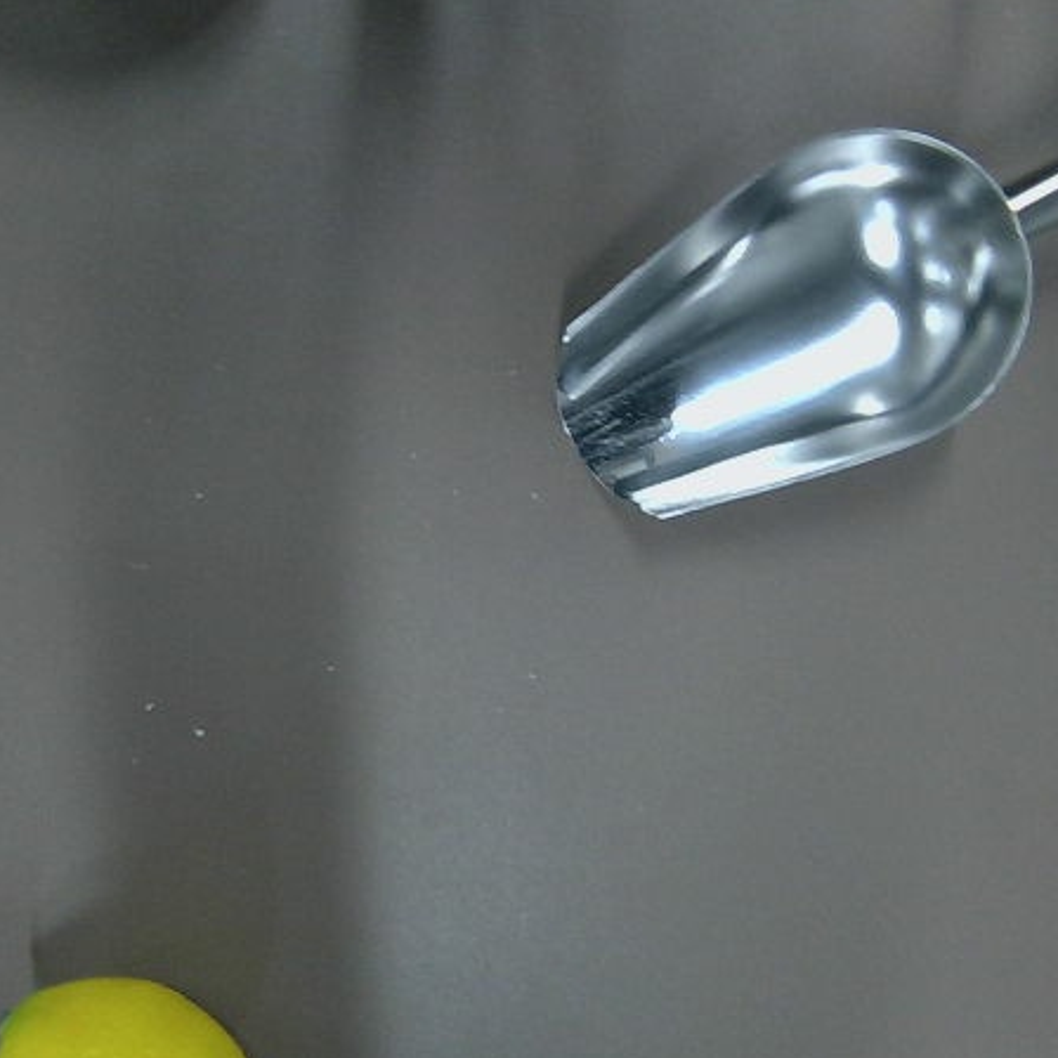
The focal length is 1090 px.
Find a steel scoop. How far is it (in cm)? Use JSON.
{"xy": [837, 312], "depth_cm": 34.0}
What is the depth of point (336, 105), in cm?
35.9
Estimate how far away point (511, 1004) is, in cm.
39.0
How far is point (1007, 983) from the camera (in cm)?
39.2
